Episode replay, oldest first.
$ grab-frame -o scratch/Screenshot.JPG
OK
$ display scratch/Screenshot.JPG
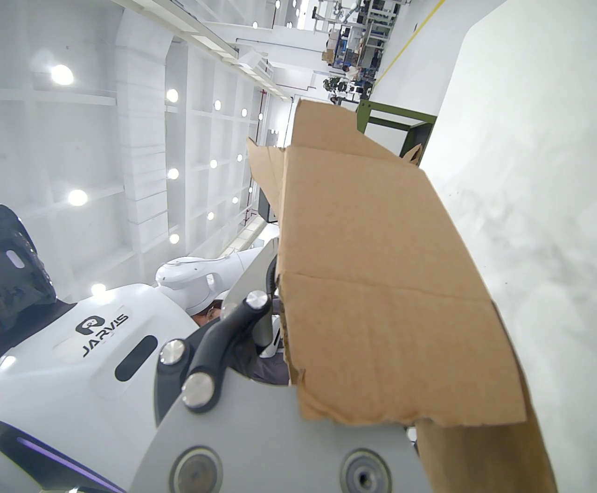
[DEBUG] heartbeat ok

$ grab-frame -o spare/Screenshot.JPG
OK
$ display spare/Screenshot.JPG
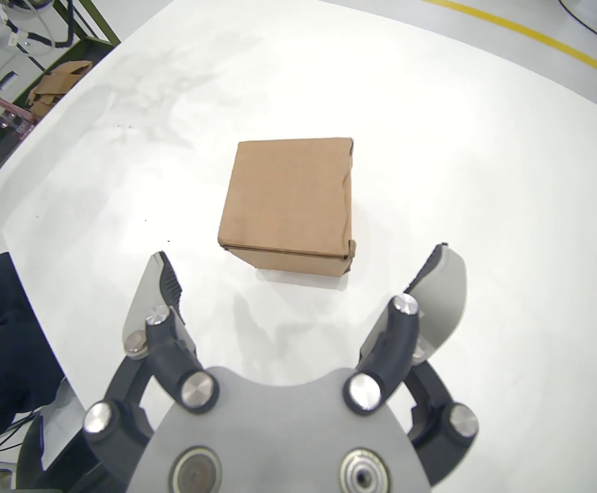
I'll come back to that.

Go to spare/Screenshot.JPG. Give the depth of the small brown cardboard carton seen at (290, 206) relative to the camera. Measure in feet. About 0.5 feet.
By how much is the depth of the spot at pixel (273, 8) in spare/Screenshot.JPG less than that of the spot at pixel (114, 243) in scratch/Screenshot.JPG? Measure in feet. 11.8 feet.
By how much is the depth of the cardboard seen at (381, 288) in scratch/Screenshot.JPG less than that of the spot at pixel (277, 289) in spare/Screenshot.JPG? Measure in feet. 0.5 feet.
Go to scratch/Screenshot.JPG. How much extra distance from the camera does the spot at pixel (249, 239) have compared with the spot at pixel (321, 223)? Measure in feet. About 22.2 feet.
